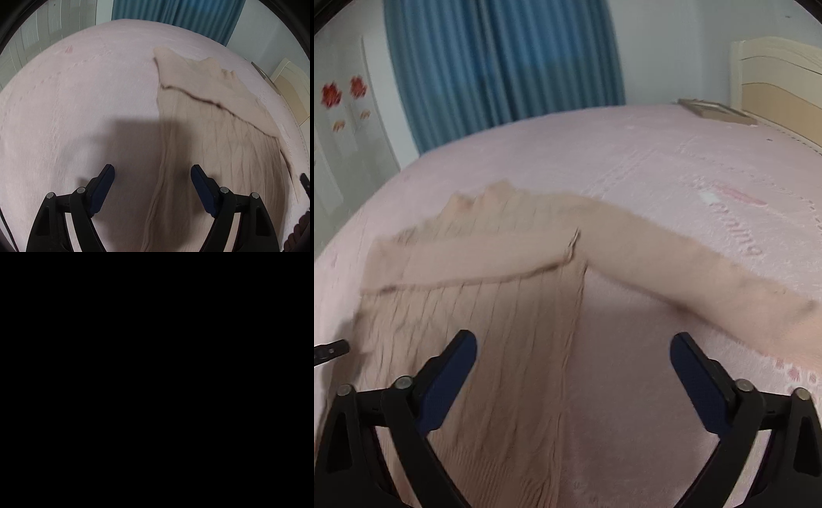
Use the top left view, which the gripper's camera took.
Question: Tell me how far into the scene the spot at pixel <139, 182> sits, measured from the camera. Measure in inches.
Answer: Approximately 4.3 inches.

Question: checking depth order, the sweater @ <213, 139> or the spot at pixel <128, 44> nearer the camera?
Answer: Going with the sweater @ <213, 139>.

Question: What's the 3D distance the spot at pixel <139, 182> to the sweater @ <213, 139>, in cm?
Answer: I get 11.2 centimetres.

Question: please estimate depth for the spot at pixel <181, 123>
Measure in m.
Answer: 0.155 metres, roughly.

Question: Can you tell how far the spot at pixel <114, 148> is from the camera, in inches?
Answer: Roughly 4.9 inches from the viewpoint.

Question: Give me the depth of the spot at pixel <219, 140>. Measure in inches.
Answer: The camera is 6.0 inches from the spot at pixel <219, 140>.

